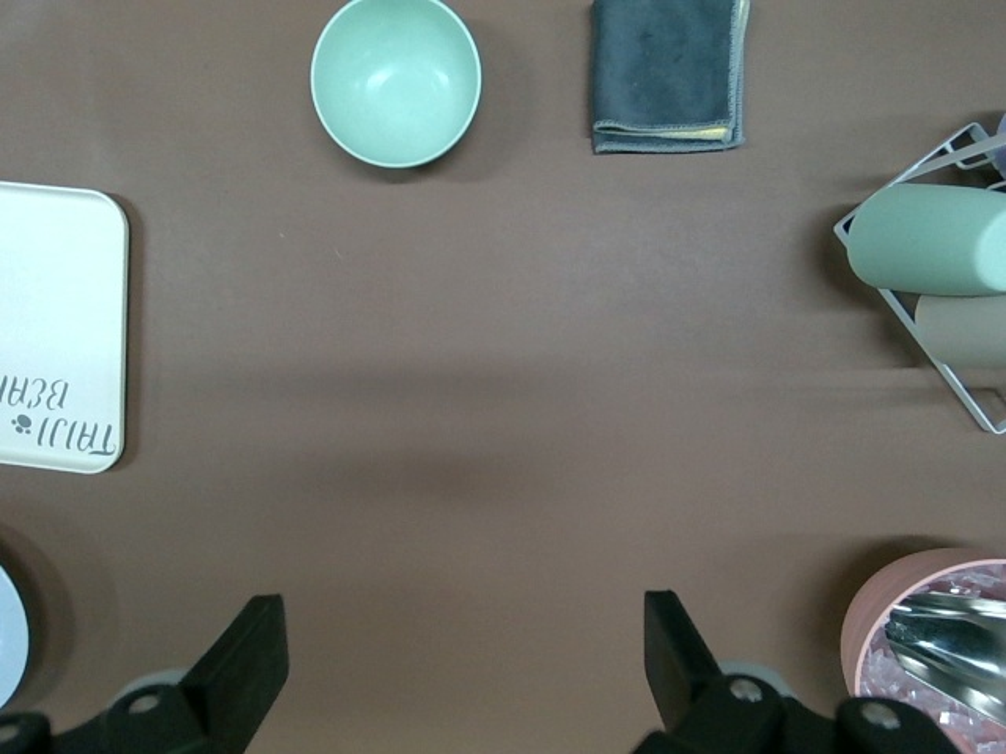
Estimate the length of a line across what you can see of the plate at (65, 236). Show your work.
True size ≈ 26.7 cm
Edges: (64, 189), (64, 470)
Size in the image = 470 - 189 = 281 px
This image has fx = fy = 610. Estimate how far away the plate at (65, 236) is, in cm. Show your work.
Depth = focal length · true size / size in the image = 610 · 26.7 / 281 = 58.0 cm
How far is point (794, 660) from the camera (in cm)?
55.4
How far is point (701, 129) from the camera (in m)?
0.50
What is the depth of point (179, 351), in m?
0.57
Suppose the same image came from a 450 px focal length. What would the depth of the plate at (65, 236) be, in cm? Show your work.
Depth = focal length · true size / size in the image = 450 · 26.7 / 281 = 42.8 cm
